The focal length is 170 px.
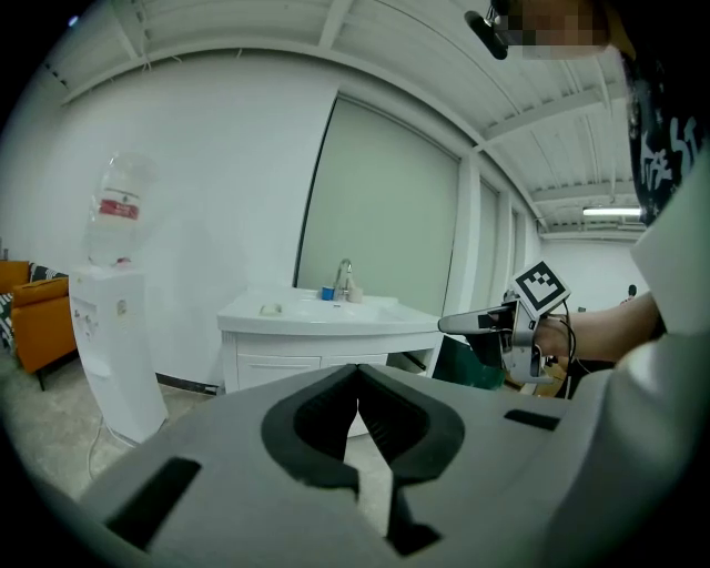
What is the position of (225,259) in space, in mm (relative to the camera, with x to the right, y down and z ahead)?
(-733, -140, 807)

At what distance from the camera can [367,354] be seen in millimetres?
656

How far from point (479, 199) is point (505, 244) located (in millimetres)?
905

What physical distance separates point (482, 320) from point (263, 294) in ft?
3.061

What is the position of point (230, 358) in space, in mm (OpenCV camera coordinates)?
(-418, 252, 456)

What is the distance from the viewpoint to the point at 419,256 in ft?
4.918

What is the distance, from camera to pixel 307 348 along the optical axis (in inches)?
21.95

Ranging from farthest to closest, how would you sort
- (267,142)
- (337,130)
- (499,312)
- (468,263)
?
1. (468,263)
2. (337,130)
3. (267,142)
4. (499,312)

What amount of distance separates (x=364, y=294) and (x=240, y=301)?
881mm

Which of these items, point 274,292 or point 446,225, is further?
point 446,225

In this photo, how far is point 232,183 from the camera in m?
0.765

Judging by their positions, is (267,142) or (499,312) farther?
(267,142)

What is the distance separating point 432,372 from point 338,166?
1.525 m

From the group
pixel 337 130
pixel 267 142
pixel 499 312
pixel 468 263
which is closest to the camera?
pixel 499 312

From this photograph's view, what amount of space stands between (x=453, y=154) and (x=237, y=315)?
252.6 centimetres

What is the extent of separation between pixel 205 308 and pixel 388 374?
1.134 metres

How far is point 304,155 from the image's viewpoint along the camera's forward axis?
893 mm

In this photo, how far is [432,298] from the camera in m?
1.624

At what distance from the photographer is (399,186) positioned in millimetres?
1341

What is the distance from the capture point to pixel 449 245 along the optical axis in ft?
5.450

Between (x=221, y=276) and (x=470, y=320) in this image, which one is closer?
(x=470, y=320)

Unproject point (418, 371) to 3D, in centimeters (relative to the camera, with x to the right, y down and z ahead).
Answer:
(36.0, 49.7, 85.6)

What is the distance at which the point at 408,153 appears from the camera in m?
1.348
